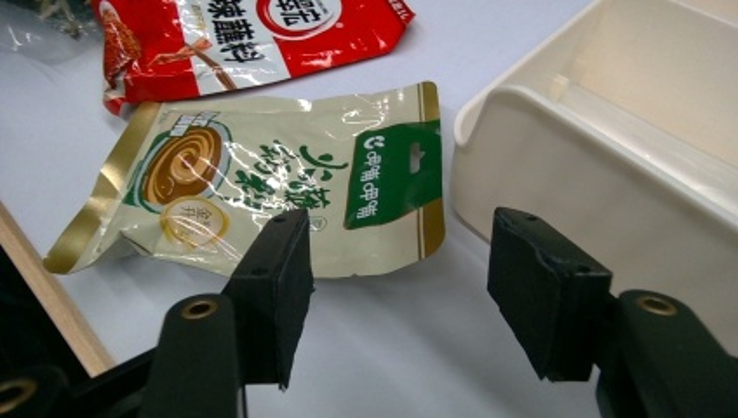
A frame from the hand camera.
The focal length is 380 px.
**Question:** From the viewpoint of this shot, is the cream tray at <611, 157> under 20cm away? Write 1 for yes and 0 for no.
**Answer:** 1

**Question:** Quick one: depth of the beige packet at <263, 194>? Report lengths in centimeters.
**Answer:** about 19.2cm

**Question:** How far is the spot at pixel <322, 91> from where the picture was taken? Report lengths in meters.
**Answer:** about 0.246m

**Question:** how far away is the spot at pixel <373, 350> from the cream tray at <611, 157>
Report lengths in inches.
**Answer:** about 4.6in

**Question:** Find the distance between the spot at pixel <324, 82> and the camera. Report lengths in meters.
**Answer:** about 0.250m

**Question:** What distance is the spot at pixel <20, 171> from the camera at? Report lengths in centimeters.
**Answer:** about 21.6cm

